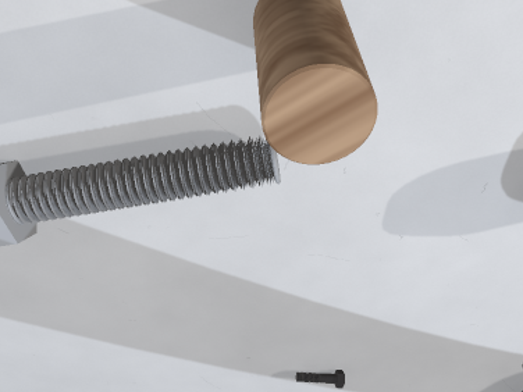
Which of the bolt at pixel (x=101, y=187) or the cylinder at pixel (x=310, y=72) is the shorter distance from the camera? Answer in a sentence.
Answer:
Between the bolt at pixel (x=101, y=187) and the cylinder at pixel (x=310, y=72), the one more in the foreground is the cylinder.
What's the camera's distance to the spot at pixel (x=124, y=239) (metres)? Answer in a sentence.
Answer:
The z-distance from the camera to the spot at pixel (x=124, y=239) is 0.266 m.
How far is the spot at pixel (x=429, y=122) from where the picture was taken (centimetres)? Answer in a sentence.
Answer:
The z-distance from the camera to the spot at pixel (x=429, y=122) is 23.4 cm.
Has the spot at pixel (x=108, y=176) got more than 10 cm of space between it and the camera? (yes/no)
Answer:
yes
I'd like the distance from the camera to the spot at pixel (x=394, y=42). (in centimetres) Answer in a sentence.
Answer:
From where the picture was taken, the spot at pixel (x=394, y=42) is about 21.1 cm away.
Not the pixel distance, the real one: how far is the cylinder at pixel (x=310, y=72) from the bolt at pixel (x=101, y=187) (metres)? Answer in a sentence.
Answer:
distance from the cylinder at pixel (x=310, y=72) to the bolt at pixel (x=101, y=187) is roughly 0.105 m
